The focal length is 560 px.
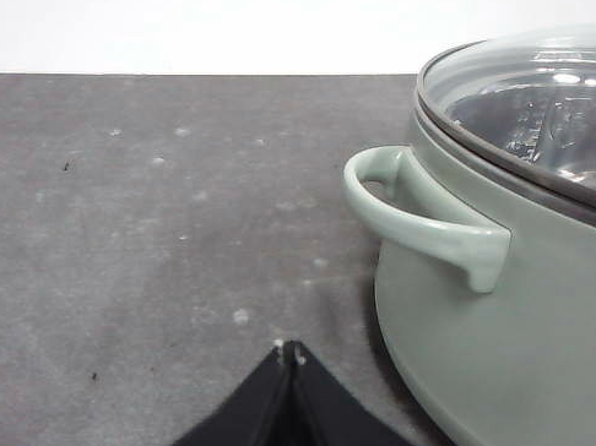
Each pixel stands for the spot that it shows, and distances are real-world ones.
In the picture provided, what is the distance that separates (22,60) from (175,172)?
356mm

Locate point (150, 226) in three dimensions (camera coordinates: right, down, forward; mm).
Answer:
(-108, 2, 407)

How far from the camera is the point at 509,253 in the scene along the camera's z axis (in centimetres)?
18.3

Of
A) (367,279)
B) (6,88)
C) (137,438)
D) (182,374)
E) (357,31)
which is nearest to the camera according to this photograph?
(137,438)

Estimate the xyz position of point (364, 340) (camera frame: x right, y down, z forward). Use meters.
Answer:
(0.037, 0.066, 0.309)

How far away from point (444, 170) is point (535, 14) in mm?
648

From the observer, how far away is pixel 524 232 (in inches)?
6.95

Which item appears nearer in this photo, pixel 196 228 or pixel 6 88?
pixel 196 228

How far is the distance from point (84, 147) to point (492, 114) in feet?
1.229

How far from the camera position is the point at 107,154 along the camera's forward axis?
511mm

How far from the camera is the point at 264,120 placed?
59.6cm

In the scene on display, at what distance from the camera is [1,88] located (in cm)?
66.0

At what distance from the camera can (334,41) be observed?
73.5 centimetres

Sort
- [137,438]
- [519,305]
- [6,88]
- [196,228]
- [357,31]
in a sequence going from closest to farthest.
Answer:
1. [519,305]
2. [137,438]
3. [196,228]
4. [6,88]
5. [357,31]

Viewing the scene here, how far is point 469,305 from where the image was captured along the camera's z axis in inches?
8.12

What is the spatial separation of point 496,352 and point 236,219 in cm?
25.3

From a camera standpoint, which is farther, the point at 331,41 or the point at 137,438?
the point at 331,41

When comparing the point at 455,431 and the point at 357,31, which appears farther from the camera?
the point at 357,31

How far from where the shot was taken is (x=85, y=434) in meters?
0.250

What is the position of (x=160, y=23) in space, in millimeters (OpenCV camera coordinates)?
(-170, -245, 698)

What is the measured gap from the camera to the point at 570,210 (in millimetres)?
164

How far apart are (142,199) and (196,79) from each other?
316 millimetres

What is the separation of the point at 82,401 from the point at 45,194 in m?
0.228
